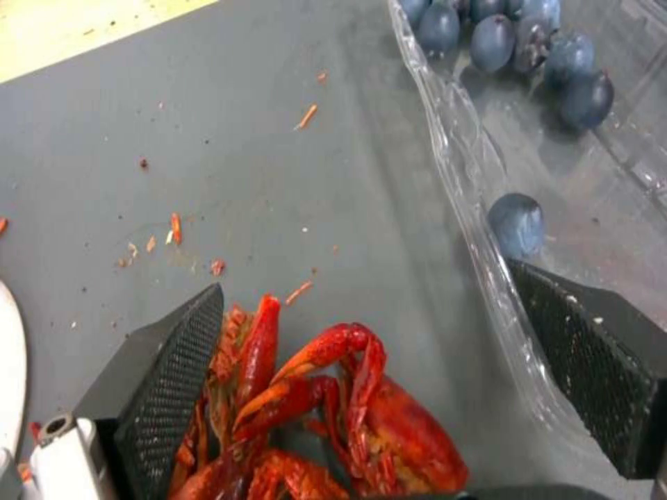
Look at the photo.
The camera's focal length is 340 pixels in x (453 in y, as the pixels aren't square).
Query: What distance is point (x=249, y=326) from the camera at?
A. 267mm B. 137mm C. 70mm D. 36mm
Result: B
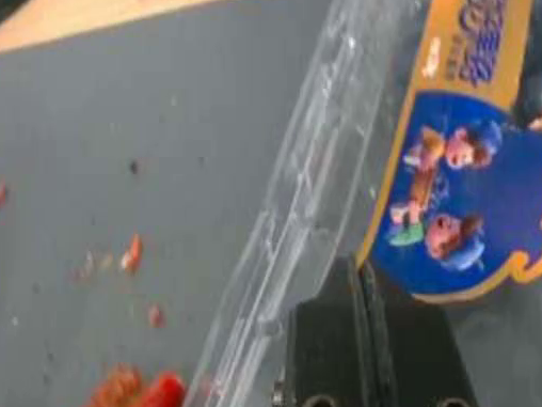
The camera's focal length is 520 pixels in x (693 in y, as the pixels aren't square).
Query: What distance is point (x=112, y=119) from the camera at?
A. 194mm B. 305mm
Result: B
